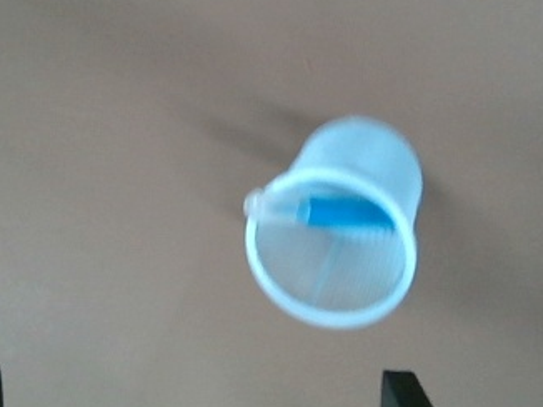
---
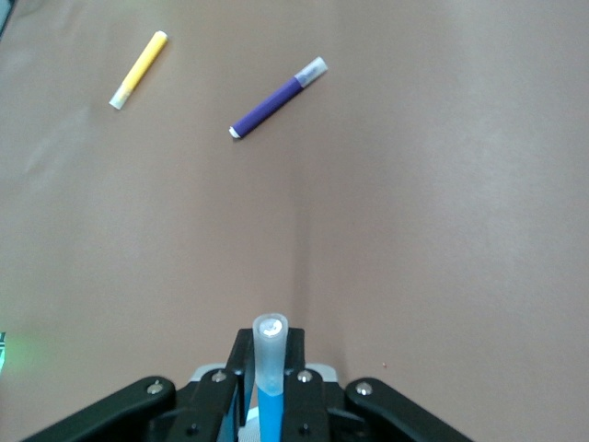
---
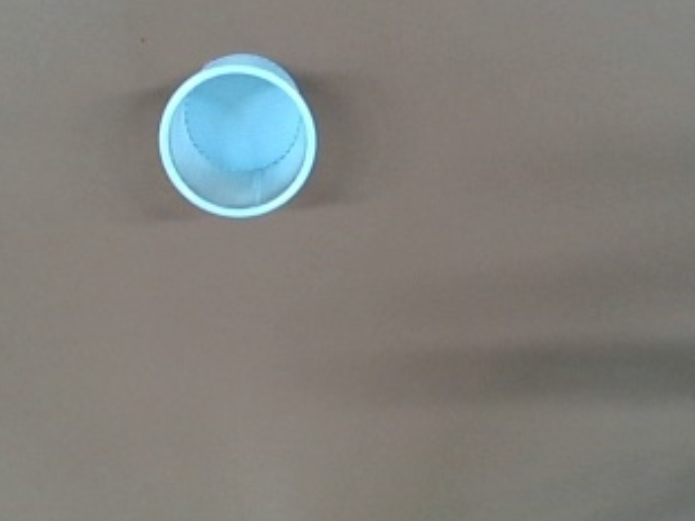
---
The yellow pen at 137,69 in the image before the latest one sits 52 centimeters from the camera.
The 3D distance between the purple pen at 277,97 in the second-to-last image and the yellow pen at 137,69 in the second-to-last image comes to 25 centimeters.
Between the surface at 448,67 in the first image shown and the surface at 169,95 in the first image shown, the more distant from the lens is the surface at 169,95 in the first image shown.
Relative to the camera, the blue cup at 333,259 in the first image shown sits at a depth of 41 centimeters.
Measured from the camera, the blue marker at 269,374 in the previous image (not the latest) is 15 centimeters away.
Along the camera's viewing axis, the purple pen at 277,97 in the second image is 40 centimeters out.
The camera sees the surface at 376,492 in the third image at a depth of 70 centimeters.
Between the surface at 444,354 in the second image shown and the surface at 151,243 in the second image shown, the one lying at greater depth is the surface at 151,243 in the second image shown.
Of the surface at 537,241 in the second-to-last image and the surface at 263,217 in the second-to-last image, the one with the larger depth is the surface at 263,217 in the second-to-last image.
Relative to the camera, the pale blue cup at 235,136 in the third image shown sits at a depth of 59 centimeters.
